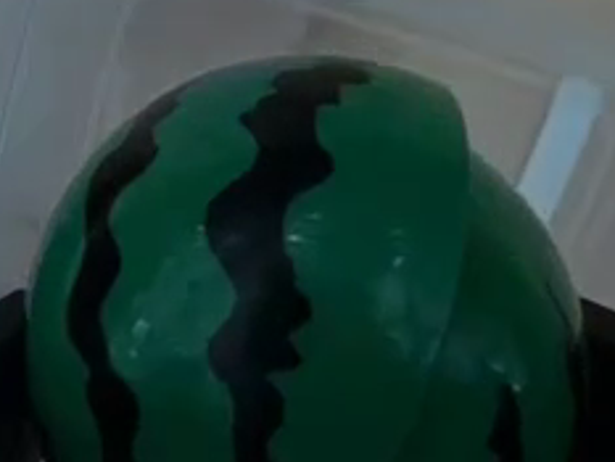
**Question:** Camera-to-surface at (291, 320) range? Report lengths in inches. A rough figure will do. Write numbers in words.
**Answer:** three inches

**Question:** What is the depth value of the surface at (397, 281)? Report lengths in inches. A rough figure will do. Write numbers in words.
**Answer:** three inches

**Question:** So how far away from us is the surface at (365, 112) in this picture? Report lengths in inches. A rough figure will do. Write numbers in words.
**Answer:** three inches

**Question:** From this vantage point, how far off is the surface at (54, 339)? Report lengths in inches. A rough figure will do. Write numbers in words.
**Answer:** three inches

